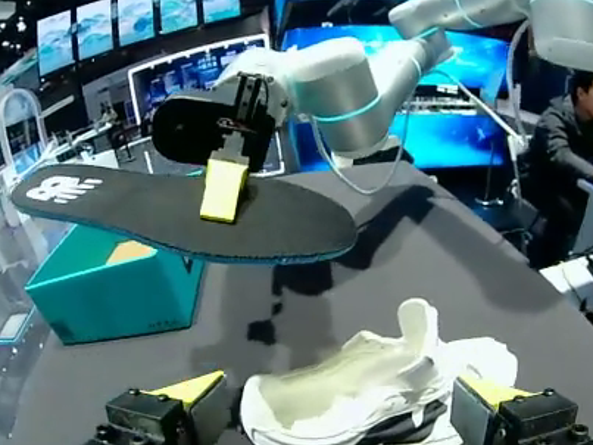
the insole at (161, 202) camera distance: 7.3 in
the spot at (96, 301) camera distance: 16.0 in
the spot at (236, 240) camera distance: 7.0 in
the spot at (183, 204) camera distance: 7.5 in
